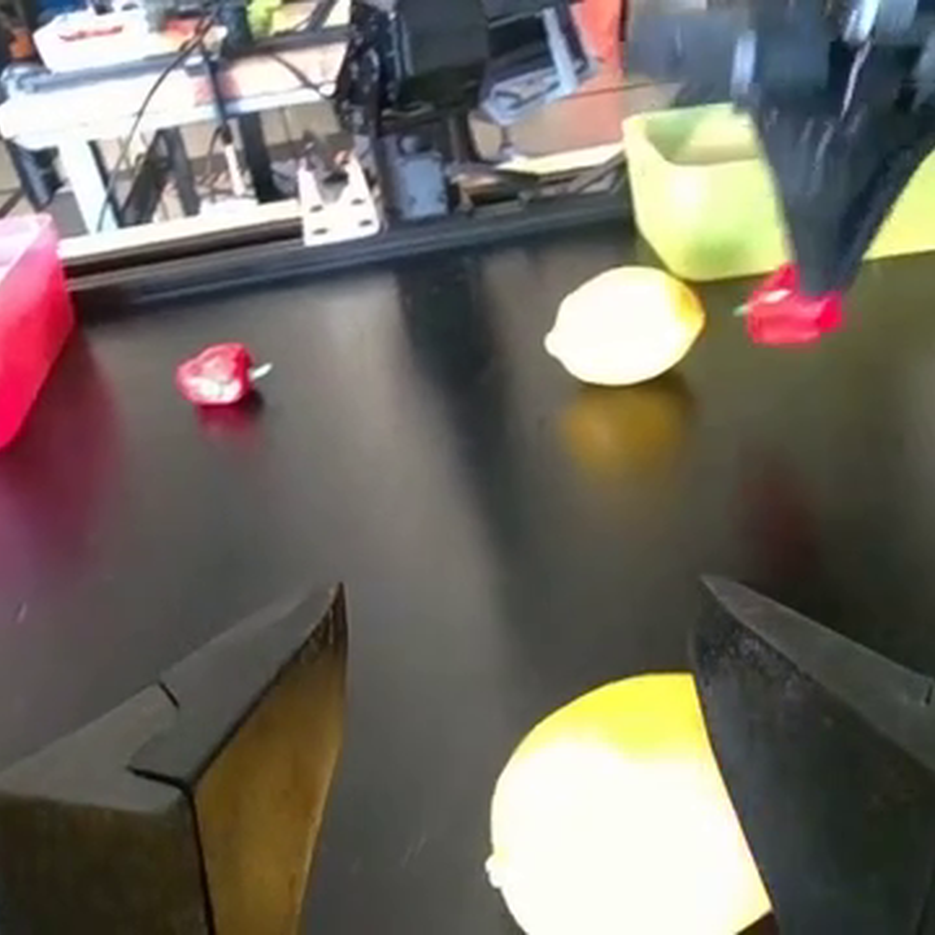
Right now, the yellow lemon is 287 mm from the gripper tips.
